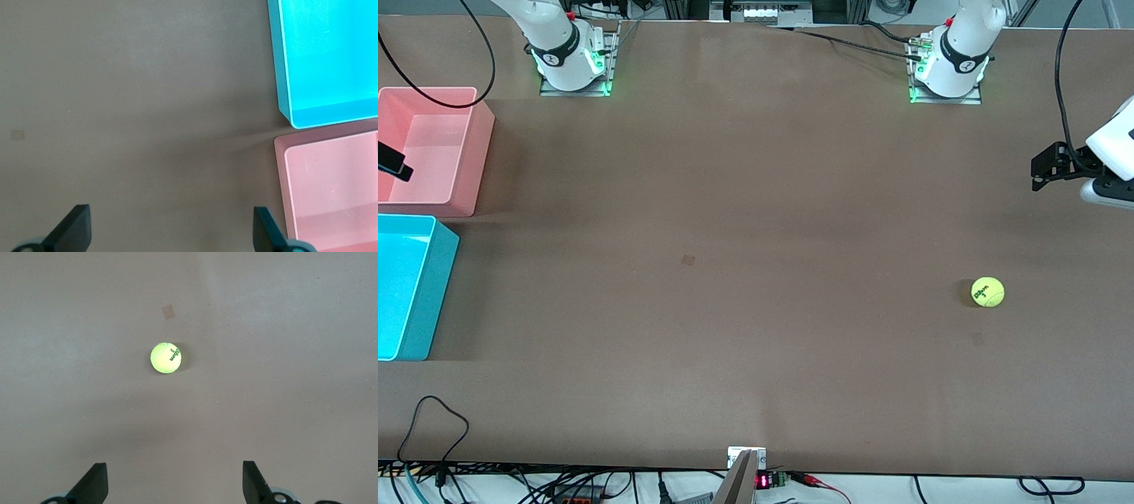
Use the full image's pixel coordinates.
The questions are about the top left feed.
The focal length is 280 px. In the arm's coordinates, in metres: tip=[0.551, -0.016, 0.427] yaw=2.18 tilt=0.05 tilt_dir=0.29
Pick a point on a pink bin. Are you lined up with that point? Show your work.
Pink bin: pixel (284, 183)
Spot straight below the gripper: (189, 108)
Error right in the image ≈ 0.192 m
Error up in the image ≈ -0.146 m
Image right, in the arm's axes = (cos(yaw), sin(yaw)) = (cos(2.18), sin(2.18)) = (-0.572, 0.820)
Image up, in the arm's axes = (-sin(yaw), cos(yaw)) = (-0.820, -0.572)
Move = error right × image right + error up × image up = 0.192 × (-0.572, 0.820) + (-0.146) × (-0.820, -0.572) = (0.010, 0.241) m
Target = tip + move = (0.551, -0.016) + (0.010, 0.241) = (0.561, 0.225) m
Distance to move = √(0.010² + 0.241²) = 0.241 m
Lined up (within 0.02 m)? 0.241 ≥ 0.02, so no
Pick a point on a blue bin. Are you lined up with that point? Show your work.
Blue bin: pixel (280, 48)
Spot straight below the gripper: (189, 108)
Error right in the image ≈ 0.166 m
Error up in the image ≈ 0.117 m
Image right, in the arm's axes = (cos(yaw), sin(yaw)) = (cos(2.18), sin(2.18)) = (-0.572, 0.820)
Image up, in the arm's axes = (-sin(yaw), cos(yaw)) = (-0.820, -0.572)
Move = error right × image right + error up × image up = 0.166 × (-0.572, 0.820) + 0.117 × (-0.820, -0.572) = (-0.191, 0.069) m
Target = tip + move = (0.551, -0.016) + (-0.191, 0.069) = (0.360, 0.053) m
Distance to move = √((-0.191)² + 0.069²) = 0.203 m
Lined up (within 0.02 m)? 0.203 ≥ 0.02, so no
